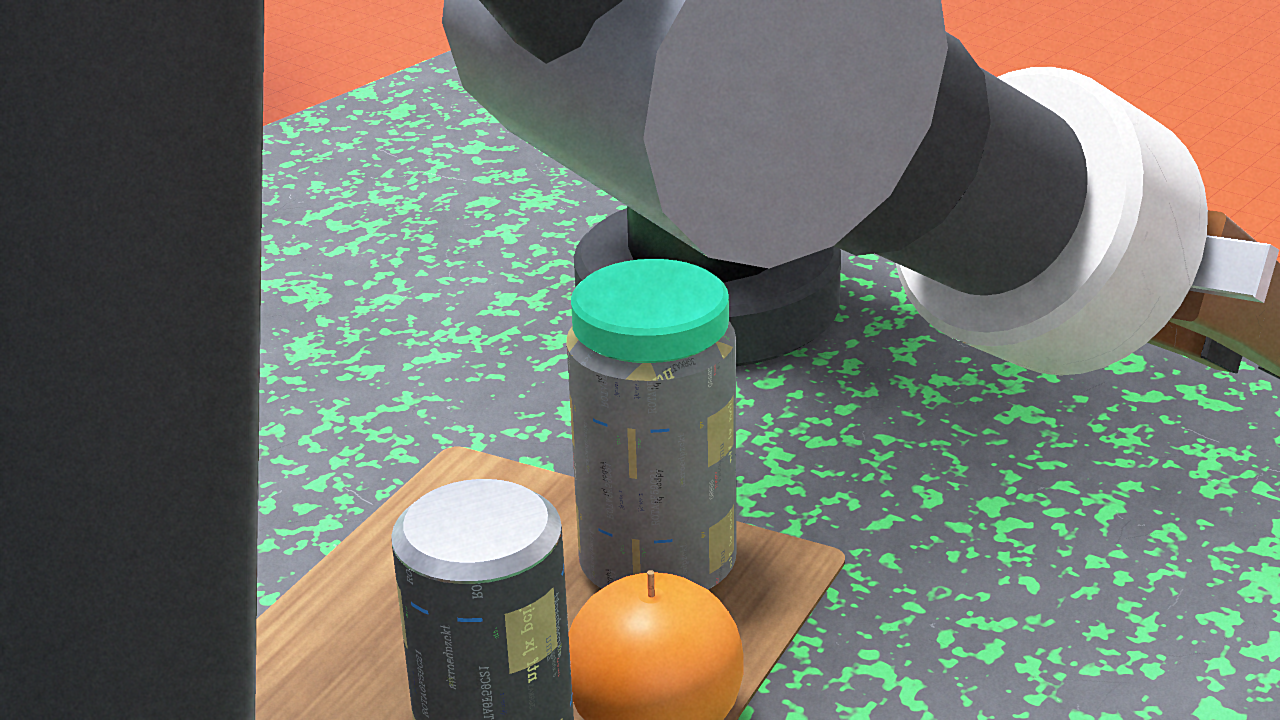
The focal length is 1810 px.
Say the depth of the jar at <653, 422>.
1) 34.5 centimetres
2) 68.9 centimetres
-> 2) 68.9 centimetres
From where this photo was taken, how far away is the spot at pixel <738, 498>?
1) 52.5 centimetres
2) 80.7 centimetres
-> 2) 80.7 centimetres
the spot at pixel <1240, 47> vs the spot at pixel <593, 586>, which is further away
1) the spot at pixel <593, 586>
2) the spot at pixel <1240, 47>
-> 2) the spot at pixel <1240, 47>
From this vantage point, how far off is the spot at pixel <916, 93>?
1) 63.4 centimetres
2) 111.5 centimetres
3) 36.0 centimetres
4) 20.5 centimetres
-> 3) 36.0 centimetres
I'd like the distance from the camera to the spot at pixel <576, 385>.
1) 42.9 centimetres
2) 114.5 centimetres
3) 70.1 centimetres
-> 3) 70.1 centimetres
